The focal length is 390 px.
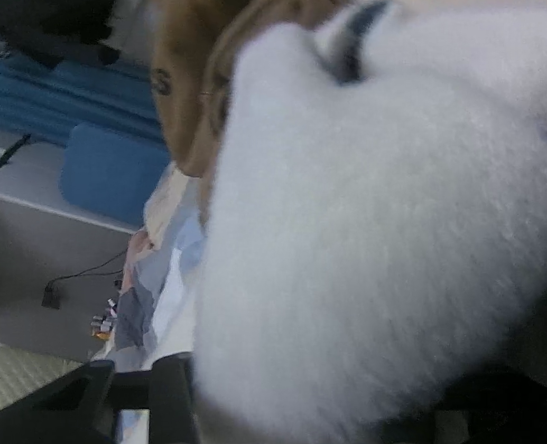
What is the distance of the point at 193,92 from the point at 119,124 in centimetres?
214.6

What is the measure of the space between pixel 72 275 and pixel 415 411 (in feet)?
6.867

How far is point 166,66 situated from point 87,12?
3.941 feet

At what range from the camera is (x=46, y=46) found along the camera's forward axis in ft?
4.225

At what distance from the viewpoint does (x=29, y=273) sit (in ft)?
5.576

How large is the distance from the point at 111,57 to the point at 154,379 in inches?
66.39

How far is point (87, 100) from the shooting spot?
7.381ft

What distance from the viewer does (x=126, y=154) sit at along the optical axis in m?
1.642

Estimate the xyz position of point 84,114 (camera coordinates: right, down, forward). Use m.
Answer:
(-1.242, -0.719, 2.289)

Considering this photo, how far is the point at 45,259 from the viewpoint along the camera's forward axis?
1.715m

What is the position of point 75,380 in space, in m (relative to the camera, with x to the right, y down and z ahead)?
(-0.046, 0.035, 0.076)

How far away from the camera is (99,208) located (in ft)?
5.778

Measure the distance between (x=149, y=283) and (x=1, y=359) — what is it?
954 millimetres

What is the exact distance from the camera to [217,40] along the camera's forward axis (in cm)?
43.8

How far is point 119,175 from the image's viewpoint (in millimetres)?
1687

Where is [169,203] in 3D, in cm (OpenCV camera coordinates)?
(-25.1, -4.7, 92.3)

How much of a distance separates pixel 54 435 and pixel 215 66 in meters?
0.431

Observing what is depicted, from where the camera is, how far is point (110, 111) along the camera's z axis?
7.632 ft
